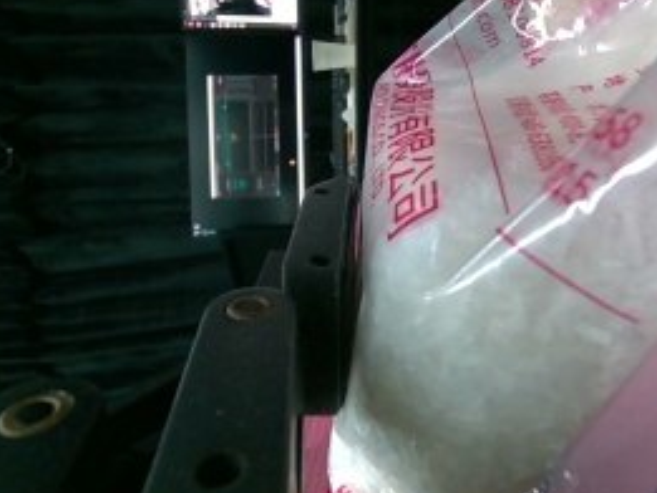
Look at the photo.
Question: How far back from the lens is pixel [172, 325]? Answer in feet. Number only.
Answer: 7.2

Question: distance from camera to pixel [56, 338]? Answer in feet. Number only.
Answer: 7.3

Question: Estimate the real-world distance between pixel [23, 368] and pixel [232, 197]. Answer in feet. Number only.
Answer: 3.9

